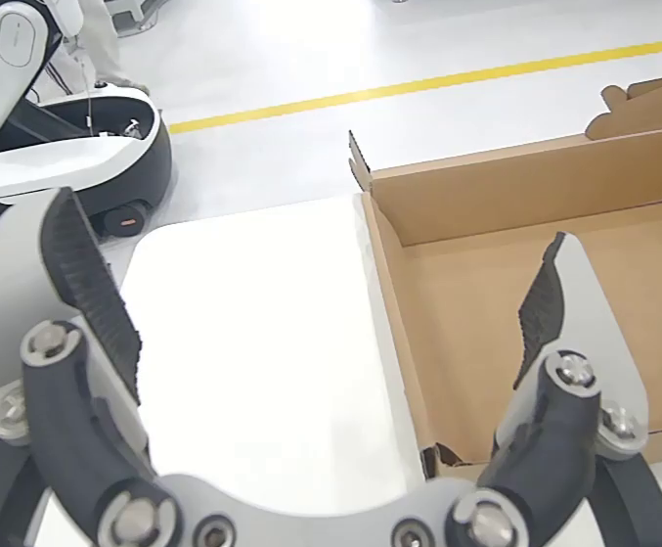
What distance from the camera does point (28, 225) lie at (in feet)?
0.294

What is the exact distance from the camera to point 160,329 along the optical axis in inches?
15.71

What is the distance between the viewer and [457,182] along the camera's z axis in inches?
15.62

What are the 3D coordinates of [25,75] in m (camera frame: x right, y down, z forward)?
(-0.894, -0.571, 1.251)

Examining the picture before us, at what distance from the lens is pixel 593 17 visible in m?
2.182

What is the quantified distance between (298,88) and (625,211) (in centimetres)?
195.7

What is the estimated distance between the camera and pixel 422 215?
1.338 ft

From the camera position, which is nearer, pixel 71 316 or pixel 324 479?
pixel 71 316

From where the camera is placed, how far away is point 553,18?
2.233 meters

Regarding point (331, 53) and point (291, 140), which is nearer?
point (291, 140)

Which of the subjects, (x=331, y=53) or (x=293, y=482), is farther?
(x=331, y=53)

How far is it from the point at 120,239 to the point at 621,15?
2.520 meters

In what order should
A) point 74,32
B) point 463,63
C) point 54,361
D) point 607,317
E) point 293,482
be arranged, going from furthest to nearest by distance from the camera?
point 463,63 > point 74,32 > point 293,482 > point 607,317 > point 54,361

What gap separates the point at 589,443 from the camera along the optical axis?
77 mm

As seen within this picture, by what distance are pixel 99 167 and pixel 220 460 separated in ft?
4.202

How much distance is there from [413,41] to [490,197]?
220.9 cm

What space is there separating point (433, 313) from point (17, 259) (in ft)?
1.038

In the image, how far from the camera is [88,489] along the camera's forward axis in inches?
2.68

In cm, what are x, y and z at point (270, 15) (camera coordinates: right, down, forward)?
(-39.0, -166.8, 283.2)

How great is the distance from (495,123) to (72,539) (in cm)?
179.1

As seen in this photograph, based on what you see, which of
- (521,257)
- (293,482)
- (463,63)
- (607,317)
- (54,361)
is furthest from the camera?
(463,63)

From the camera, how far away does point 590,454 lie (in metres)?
0.077

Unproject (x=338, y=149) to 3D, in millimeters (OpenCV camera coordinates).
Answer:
(32, -479, 1773)
